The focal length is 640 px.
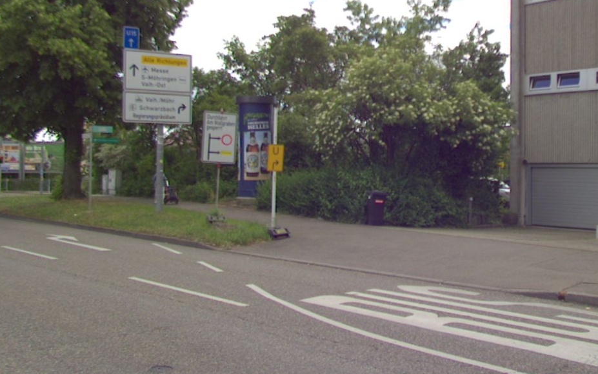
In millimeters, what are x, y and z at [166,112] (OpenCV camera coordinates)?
(-3960, -2234, 20195)

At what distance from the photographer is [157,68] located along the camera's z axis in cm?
2009

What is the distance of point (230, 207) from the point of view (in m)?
26.1

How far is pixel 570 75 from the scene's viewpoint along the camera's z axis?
69.5 ft

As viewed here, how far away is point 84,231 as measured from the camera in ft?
65.5

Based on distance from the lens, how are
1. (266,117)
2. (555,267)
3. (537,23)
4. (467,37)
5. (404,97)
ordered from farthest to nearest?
(266,117) > (467,37) > (537,23) > (404,97) > (555,267)

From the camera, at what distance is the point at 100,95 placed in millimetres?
24997

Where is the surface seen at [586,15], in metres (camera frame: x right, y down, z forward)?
(9.67, -5.59, 20.46)

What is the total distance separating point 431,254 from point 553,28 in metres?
13.2

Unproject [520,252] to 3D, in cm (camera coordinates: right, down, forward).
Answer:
(401, 115, 1131)

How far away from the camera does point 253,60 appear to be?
33.2m

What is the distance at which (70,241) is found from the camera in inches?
662

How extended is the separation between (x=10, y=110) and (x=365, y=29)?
16.3 meters

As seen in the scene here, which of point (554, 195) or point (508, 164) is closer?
point (554, 195)

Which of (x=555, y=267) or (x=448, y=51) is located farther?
(x=448, y=51)

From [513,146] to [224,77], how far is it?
50.4ft

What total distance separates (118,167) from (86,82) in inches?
582

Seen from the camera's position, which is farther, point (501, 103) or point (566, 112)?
point (501, 103)

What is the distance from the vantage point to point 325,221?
61.9 ft

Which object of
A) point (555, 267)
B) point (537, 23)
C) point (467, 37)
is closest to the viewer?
point (555, 267)

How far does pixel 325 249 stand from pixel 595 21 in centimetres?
1310

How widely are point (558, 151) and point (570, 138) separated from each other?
2.08 ft

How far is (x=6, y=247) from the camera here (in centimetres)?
1521
